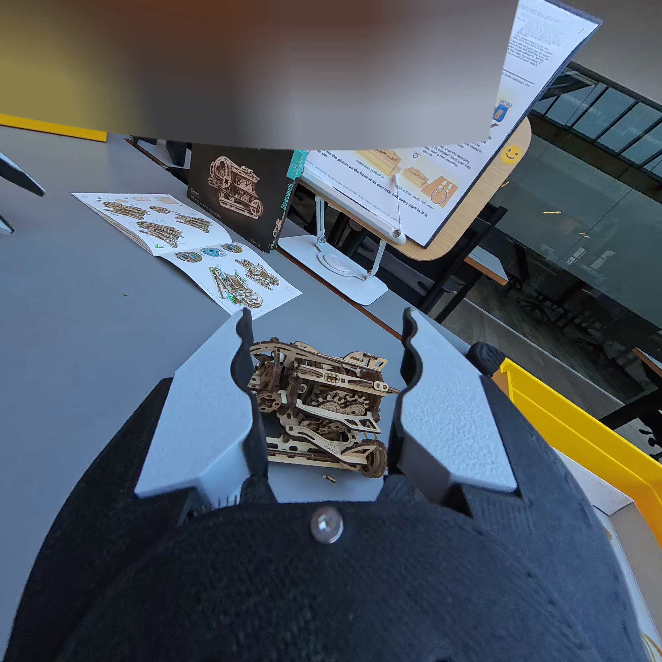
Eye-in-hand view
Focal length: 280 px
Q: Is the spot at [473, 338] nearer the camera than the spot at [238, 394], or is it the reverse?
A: the spot at [238, 394]
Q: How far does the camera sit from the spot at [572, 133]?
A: 292.0 cm
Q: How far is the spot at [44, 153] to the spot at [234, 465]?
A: 61.0 cm
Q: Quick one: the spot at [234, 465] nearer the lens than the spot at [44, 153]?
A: yes
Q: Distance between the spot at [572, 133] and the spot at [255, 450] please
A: 437.1 cm
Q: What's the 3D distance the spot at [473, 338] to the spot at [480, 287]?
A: 214.1 cm
